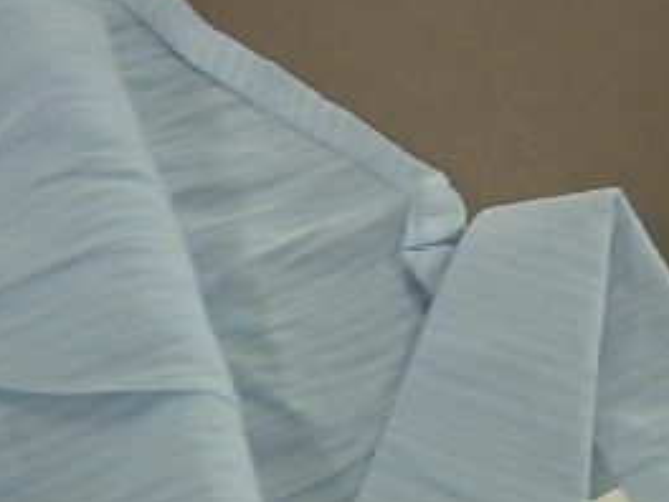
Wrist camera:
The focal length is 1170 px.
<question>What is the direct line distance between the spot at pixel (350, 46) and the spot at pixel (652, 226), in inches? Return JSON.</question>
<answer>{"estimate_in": 4}</answer>
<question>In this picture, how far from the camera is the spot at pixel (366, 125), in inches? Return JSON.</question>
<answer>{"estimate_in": 14}</answer>
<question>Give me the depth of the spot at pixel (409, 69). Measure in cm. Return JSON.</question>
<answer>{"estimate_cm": 36}</answer>
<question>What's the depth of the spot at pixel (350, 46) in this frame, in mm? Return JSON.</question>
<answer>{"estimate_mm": 370}</answer>
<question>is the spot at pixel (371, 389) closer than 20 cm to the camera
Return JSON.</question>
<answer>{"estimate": false}</answer>
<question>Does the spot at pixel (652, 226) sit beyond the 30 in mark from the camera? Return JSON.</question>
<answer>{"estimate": false}</answer>
